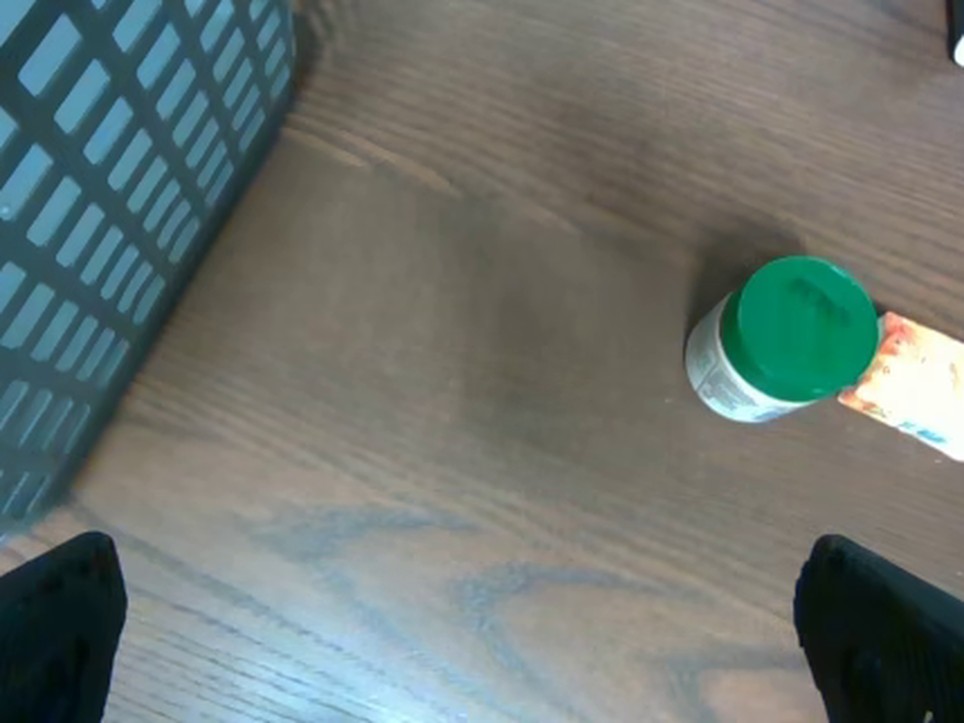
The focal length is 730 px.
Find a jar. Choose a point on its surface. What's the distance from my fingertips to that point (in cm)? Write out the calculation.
Where the fingertips would meet: at (448, 577), depth ~ 9.5 cm
Jar: at (780, 344), depth ~ 33.1 cm
Forward = object depth - fingertip depth = 33.1 - 9.5 = 23.6 cm
Right of the fingertips ~ 14.9 cm
Down from the fingertips ~ -2.2 cm
Total distance = sqrt(forward**2 + right**2 + down**2) = sqrt(23.6**2 + 14.9**2 + (-2.2)**2) = 28.0 cm
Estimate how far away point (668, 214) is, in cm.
44.0
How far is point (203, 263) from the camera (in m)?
0.426
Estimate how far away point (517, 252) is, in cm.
43.1
